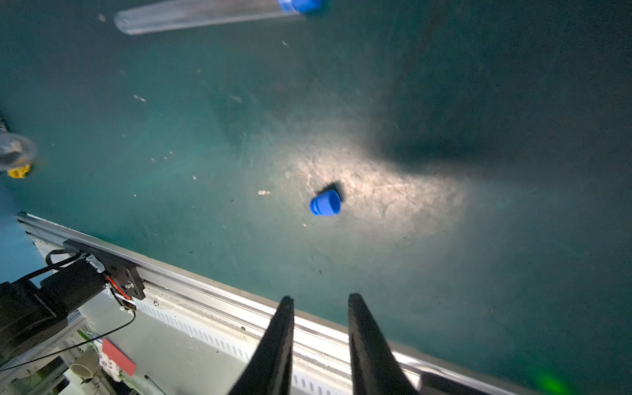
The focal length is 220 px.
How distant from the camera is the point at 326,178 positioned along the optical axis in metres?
0.155

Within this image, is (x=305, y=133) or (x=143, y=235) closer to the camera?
(x=305, y=133)

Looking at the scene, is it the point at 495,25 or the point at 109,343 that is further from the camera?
the point at 109,343

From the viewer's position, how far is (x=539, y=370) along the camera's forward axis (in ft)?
0.492

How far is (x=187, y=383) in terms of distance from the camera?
45.1cm

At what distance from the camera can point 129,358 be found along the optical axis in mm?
553

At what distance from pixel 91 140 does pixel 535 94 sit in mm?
382

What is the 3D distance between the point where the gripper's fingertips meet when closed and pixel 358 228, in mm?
75

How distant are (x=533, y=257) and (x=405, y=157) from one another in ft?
0.289

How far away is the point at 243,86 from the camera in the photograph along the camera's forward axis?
5.98 inches

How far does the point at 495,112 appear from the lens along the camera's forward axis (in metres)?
0.107

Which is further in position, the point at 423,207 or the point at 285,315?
the point at 423,207

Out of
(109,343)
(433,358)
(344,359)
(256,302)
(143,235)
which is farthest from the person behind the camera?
(109,343)

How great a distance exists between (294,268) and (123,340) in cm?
59.2

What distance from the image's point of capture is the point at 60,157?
29.4 cm

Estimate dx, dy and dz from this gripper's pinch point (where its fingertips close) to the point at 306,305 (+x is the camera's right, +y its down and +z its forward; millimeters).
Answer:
(-10, 60, 121)

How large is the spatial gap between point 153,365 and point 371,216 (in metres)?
0.636

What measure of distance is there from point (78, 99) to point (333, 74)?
0.277 metres

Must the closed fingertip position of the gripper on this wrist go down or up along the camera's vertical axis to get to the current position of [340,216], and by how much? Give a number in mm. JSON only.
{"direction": "up", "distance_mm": 29}

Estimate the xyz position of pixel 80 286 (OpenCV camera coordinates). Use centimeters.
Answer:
(-36.0, 14.5, 33.9)

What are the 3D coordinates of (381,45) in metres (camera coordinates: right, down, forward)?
(0.034, -0.067, 0.114)

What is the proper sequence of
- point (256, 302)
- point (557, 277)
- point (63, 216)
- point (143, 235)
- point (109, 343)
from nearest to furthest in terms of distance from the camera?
1. point (557, 277)
2. point (256, 302)
3. point (143, 235)
4. point (63, 216)
5. point (109, 343)

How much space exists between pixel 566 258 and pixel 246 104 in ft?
0.682

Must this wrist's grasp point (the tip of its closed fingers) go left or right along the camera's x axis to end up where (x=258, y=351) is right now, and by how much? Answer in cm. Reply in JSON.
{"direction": "left", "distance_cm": 1.9}

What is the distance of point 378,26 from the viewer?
0.112m

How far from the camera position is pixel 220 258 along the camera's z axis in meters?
0.240

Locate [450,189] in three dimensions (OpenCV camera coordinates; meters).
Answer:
(0.077, 0.002, 0.128)
